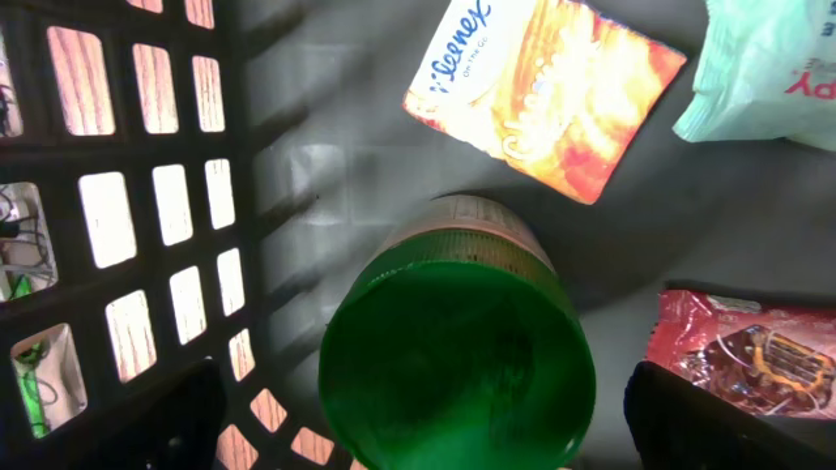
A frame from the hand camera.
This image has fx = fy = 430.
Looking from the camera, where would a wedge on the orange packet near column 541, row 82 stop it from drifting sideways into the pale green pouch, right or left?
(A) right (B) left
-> A
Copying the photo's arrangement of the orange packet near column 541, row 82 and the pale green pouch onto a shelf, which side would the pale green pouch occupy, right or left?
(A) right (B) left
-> A
